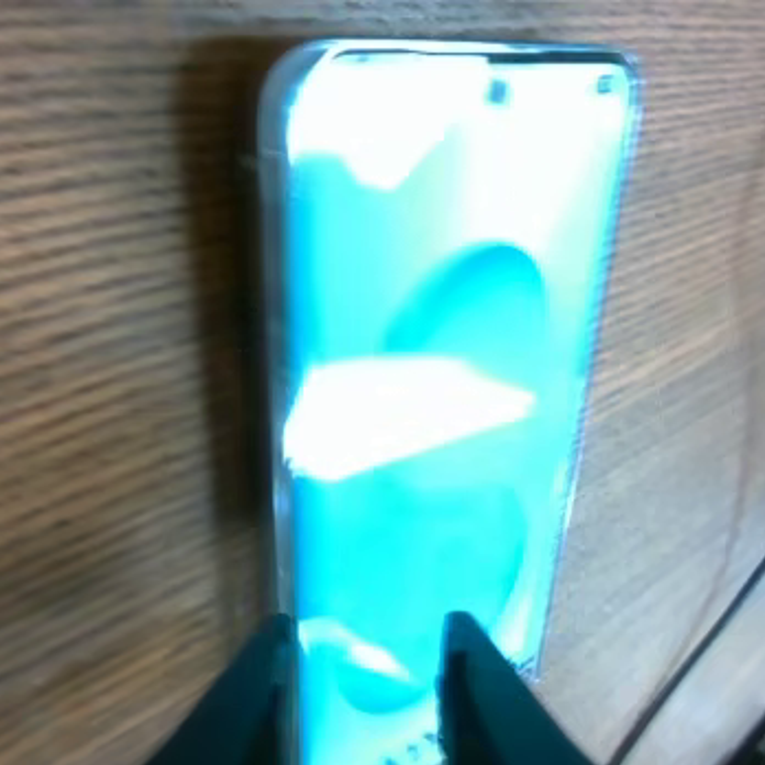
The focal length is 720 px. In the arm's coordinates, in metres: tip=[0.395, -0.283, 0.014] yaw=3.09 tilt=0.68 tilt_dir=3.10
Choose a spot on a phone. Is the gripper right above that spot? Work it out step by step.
Phone: pixel (445, 150)
Spot straight below the gripper: (304, 589)
Error right in the image: about 0.021 m
Error up in the image: about 0.061 m
Image right, in the arm's axes = (cos(yaw), sin(yaw)) = (cos(3.09), sin(3.09)) = (-0.999, 0.052)
Image up, in the arm's axes = (-sin(yaw), cos(yaw)) = (-0.052, -0.999)
Move = error right * image right + error up * image up = 0.021 * (-0.999, 0.052) + 0.061 * (-0.052, -0.999) = (-0.024, -0.060) m
Goal = tip + move = (0.395, -0.283) + (-0.024, -0.060) = (0.371, -0.343) m
Distance to move = sqrt((-0.024)^2 + (-0.060)^2) = 0.065 m
Lined up (within 0.02 m)? 0.065 >= 0.02, so no
